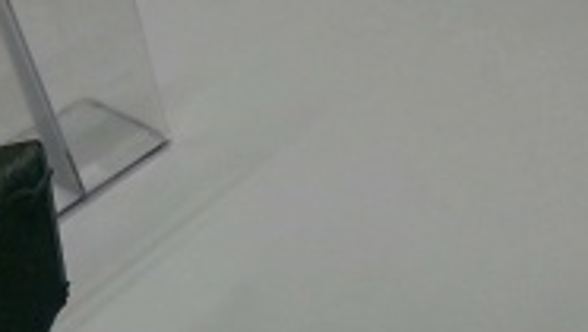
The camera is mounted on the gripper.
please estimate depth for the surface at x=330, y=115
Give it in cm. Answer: about 27.1 cm
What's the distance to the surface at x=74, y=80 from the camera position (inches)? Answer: about 8.8 in
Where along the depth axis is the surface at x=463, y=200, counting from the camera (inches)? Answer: about 8.7 in
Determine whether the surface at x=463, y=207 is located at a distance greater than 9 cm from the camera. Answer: yes
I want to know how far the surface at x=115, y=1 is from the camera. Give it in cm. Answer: about 22.4 cm
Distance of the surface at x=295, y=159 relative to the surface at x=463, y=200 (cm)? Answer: about 6.3 cm
